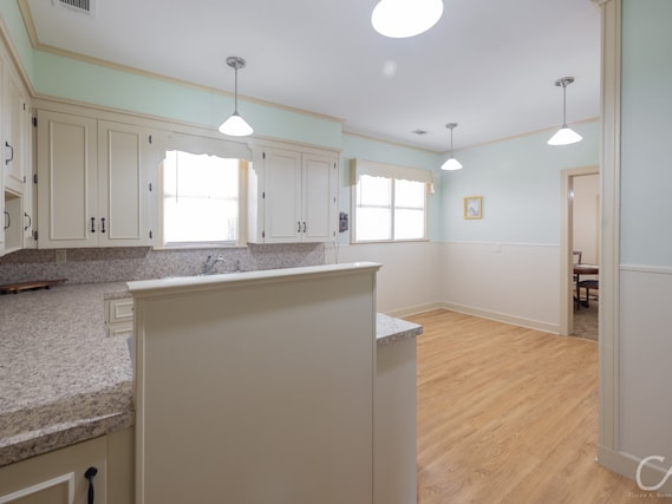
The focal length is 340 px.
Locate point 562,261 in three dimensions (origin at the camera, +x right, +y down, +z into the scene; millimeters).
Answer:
(2885, 120, 4283)

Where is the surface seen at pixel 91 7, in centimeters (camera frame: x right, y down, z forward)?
(-150, -150, 210)

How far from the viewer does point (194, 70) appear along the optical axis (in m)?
2.87

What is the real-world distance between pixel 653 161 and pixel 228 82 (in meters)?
3.14

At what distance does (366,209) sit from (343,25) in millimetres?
2863

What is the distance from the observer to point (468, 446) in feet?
7.03

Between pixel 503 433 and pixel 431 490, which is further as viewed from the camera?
pixel 503 433

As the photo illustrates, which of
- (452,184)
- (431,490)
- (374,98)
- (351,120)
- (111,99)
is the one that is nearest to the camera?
(431,490)

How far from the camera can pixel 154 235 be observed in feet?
9.78

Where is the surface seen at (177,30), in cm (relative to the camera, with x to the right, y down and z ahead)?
(-107, -151, 232)

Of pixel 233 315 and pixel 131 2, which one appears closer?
pixel 233 315

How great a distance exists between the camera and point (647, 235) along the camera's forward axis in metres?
1.79

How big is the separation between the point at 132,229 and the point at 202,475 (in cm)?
244

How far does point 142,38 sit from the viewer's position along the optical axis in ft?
7.96

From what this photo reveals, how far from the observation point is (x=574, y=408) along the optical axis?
2567mm

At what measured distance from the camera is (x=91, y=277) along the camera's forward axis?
9.35 feet

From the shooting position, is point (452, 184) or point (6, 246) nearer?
point (6, 246)

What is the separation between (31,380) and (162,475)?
1.71 feet

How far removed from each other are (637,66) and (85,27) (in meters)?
3.37

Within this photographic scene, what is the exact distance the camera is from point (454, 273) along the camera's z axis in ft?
18.4

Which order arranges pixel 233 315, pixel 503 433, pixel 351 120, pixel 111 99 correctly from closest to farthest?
pixel 233 315
pixel 503 433
pixel 111 99
pixel 351 120

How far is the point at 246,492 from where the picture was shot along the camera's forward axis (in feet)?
3.43

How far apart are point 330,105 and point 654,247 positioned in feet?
9.82
